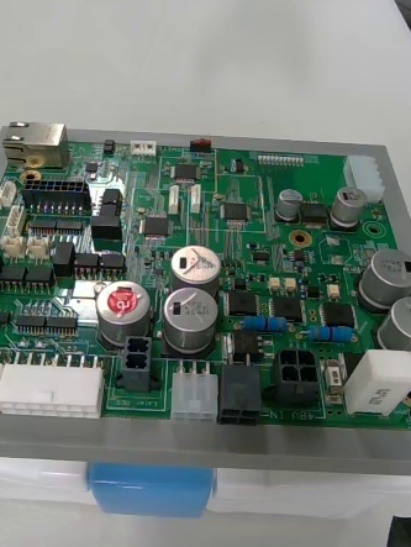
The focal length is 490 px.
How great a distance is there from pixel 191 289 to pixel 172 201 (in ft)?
0.21

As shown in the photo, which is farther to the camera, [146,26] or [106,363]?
[146,26]

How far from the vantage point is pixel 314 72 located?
24.12 inches

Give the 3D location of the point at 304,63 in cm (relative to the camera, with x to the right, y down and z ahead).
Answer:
(12.1, -25.7, 62.5)

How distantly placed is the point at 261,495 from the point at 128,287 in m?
0.15

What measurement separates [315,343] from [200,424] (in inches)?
1.99

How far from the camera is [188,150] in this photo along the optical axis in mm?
238

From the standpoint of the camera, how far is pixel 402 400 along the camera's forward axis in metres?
0.16

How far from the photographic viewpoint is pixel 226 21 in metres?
0.69

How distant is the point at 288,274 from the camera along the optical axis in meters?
0.19

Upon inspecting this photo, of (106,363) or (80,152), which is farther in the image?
(80,152)

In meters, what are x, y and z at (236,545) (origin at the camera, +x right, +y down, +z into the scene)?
(0.018, 0.156, 0.265)

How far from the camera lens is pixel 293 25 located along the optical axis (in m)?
0.69

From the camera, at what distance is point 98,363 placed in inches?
6.15

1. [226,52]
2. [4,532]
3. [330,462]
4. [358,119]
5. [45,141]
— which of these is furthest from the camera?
[226,52]

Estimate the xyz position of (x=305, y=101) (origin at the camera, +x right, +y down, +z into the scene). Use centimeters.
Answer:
(11.2, -19.2, 56.9)

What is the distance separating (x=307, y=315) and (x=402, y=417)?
4.7 cm

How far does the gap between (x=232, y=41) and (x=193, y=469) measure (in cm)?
60.1

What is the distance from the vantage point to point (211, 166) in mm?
232

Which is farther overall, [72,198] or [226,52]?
[226,52]

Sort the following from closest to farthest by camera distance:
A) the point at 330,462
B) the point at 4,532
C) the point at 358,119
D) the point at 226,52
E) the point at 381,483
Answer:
the point at 330,462 < the point at 381,483 < the point at 4,532 < the point at 358,119 < the point at 226,52

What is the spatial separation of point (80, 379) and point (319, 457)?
0.08 metres

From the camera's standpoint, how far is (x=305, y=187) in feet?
0.74
